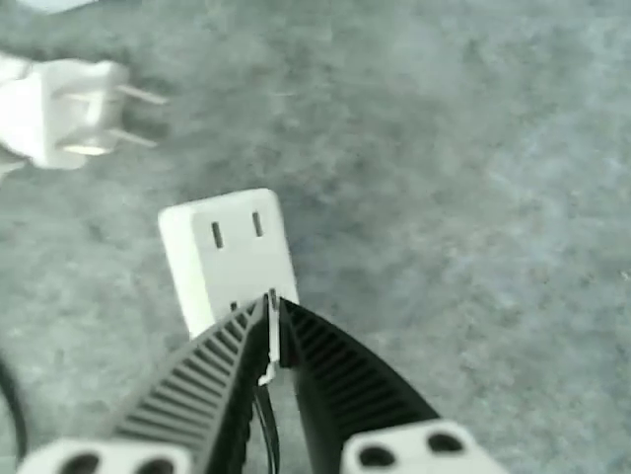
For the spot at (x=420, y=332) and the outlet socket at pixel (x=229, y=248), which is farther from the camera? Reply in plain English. The spot at (x=420, y=332) lies farther out.
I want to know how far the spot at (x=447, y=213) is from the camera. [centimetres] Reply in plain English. Estimated at 14.2 cm.
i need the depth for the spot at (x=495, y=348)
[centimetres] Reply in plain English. Roughly 14.9 cm from the viewpoint.
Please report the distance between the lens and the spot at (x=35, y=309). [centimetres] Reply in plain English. Its depth is about 14.2 cm.
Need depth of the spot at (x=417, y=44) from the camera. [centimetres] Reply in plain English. That's 13.4 cm.
